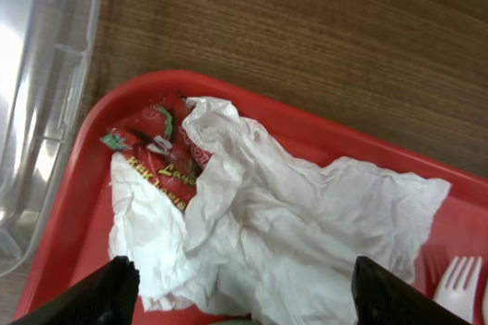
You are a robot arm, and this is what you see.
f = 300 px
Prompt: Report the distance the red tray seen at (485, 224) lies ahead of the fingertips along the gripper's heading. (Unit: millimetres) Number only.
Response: 86

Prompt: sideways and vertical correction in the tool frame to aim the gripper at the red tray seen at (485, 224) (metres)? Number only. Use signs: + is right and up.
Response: (0.157, -0.046)

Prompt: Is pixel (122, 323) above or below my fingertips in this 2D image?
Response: below

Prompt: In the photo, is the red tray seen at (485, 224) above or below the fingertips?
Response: above

